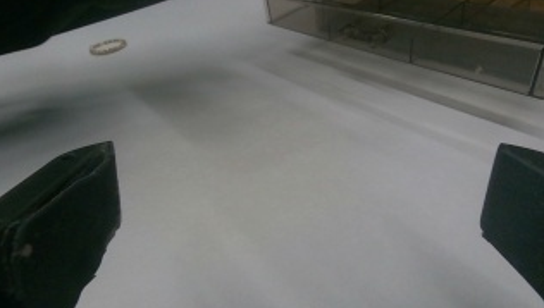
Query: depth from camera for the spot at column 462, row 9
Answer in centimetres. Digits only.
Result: 27.8
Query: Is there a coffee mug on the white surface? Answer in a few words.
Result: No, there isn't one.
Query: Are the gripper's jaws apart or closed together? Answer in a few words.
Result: Apart, wide open
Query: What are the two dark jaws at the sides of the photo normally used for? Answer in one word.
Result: Gripping
